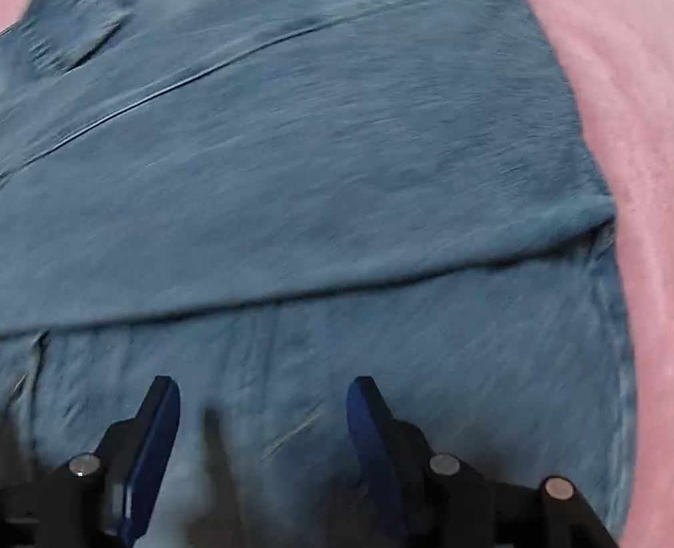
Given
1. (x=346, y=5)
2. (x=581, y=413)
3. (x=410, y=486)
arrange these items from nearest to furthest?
1. (x=410, y=486)
2. (x=581, y=413)
3. (x=346, y=5)

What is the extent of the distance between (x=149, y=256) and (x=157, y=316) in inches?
1.00

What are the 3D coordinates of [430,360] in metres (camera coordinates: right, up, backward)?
(0.032, -0.029, -0.136)

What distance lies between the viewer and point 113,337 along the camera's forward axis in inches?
5.98

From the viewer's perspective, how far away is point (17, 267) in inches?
6.36

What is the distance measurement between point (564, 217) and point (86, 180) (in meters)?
0.21

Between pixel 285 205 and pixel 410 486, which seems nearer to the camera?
pixel 410 486

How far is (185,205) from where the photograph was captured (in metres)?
0.16

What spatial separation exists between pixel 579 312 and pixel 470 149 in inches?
2.91

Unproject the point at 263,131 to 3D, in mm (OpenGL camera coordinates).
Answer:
(-29, 60, -162)

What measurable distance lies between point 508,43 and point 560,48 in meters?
0.03

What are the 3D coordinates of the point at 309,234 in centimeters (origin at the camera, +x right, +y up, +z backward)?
(-1.0, 1.4, -14.8)

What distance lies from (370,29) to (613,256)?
0.15 metres

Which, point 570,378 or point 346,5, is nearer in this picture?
point 570,378

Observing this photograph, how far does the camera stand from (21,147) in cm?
18.2

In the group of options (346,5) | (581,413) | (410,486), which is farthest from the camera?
(346,5)

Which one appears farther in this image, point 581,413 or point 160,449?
point 581,413

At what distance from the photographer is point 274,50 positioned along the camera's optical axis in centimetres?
17.3

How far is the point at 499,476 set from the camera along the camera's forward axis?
0.12 metres

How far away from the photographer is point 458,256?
14.2 centimetres

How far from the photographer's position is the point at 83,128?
179mm

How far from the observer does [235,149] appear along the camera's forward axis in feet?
0.53

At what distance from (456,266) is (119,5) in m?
0.27
